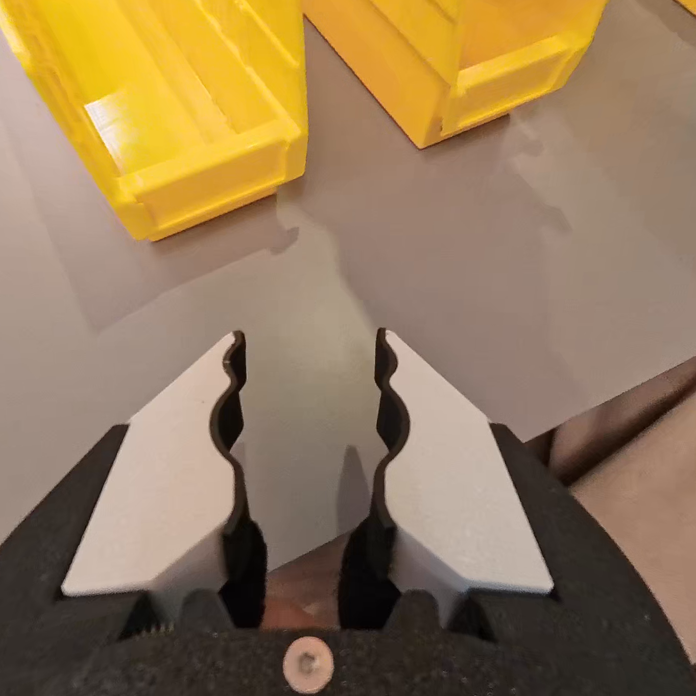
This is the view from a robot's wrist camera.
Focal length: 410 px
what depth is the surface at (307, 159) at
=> Relative to the camera, the surface at (307, 159) sits at a depth of 270 millimetres.
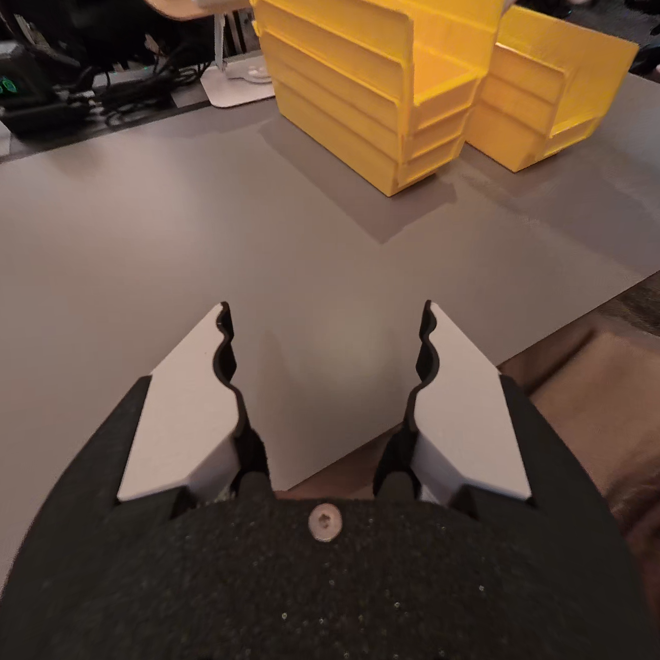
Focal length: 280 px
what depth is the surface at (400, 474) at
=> Relative to the camera, the surface at (400, 474) sits at a depth of 60 millimetres.
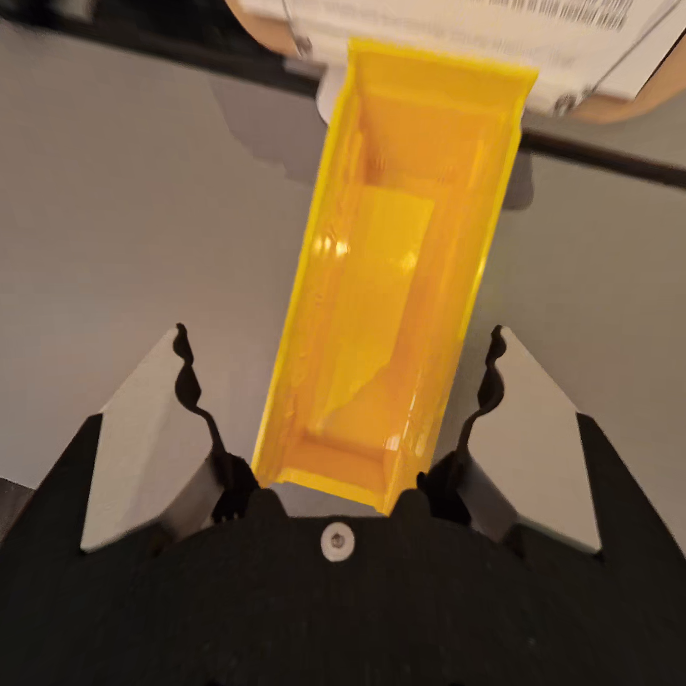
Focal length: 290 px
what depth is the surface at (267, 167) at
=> Relative to the camera, the surface at (267, 167) sits at a depth of 349 millimetres.
